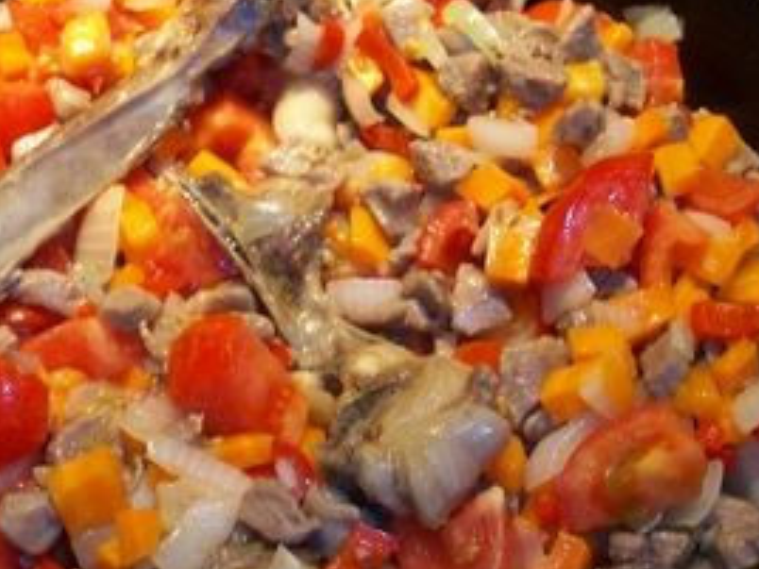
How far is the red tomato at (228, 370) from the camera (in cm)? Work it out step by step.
Endpoints: (166, 389), (299, 389)
True size ≈ 3.2 cm
Apparent size = 299 - 166 = 133 px
Focal length ≈ 1250 px
Distance from the camera = focal length × true size / apparent size = 1250 × 3.2 / 133 = 30.1 cm
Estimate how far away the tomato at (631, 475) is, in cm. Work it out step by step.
Endpoints: (557, 507), (701, 446)
True size ≈ 3.5 cm
Apparent size = √((701 - 557)² + (507 - 446)²) = 156 px
Distance from the camera = focal length × true size / apparent size = 1250 × 3.5 / 156 = 28.0 cm
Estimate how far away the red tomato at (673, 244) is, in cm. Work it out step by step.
Endpoints: (664, 200), (664, 287)
True size ≈ 2.2 cm
Apparent size = 287 - 200 = 87 px
Distance from the camera = focal length × true size / apparent size = 1250 × 2.2 / 87 = 31.6 cm
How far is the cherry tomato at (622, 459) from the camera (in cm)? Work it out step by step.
Endpoints: (557, 507), (701, 446)
True size ≈ 3.5 cm
Apparent size = √((701 - 557)² + (507 - 446)²) = 156 px
Distance from the camera = focal length × true size / apparent size = 1250 × 3.5 / 156 = 28.0 cm
